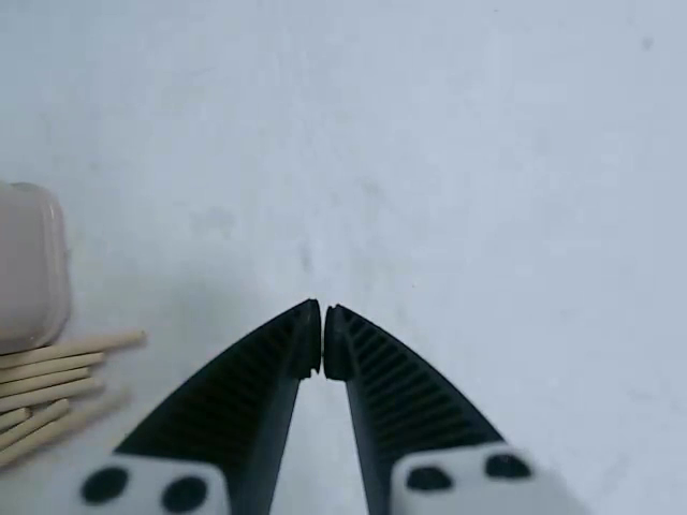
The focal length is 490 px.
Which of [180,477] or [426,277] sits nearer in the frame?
[180,477]

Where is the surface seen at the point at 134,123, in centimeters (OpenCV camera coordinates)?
(-9.1, -5.7, 22.0)

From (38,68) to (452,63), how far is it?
190 mm

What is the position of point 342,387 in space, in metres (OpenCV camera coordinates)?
(0.002, 0.056, 0.199)

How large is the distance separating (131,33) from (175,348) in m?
0.15

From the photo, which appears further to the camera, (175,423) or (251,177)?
(251,177)

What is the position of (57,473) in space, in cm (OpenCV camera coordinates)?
(-11.5, 9.2, 20.1)

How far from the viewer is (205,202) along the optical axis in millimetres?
213

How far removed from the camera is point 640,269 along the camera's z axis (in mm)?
198

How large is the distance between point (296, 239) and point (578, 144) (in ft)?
0.41

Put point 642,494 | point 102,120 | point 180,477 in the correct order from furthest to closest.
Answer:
1. point 102,120
2. point 642,494
3. point 180,477

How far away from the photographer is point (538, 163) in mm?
206

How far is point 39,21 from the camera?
231mm

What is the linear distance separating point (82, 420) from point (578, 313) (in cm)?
20.9

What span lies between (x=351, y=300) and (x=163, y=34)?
15.0 cm

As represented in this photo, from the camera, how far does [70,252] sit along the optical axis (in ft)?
0.70

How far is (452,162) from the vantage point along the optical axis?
0.21 m

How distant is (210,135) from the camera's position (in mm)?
217

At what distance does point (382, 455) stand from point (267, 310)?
130mm

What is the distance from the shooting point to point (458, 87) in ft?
0.70

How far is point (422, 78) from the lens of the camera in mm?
214

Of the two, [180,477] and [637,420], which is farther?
[637,420]

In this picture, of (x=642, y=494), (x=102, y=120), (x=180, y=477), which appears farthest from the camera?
(x=102, y=120)
